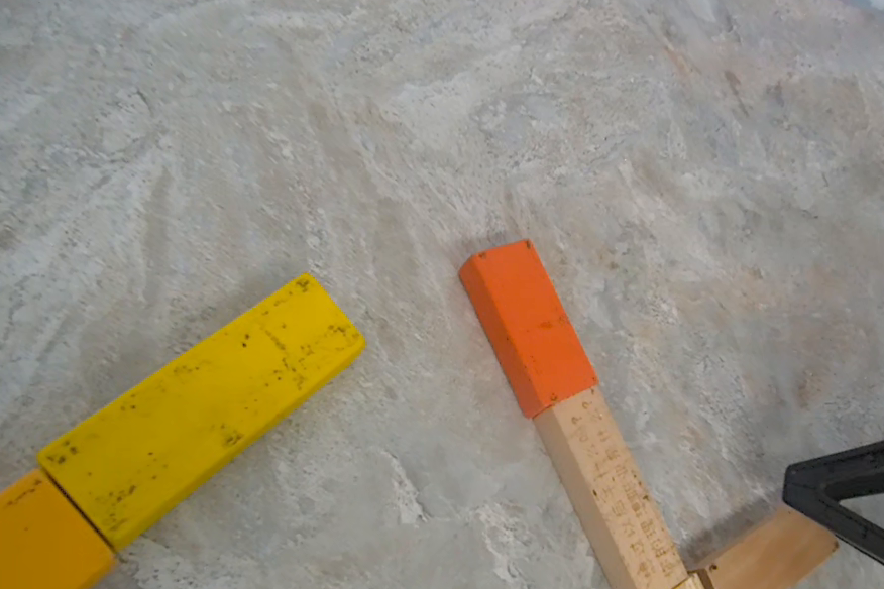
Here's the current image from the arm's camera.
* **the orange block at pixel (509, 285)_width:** 0.030 meters
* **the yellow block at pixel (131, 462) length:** 0.088 meters
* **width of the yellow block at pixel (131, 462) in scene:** 0.030 meters
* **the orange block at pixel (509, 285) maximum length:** 0.059 meters
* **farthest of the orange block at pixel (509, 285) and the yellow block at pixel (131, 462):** the orange block
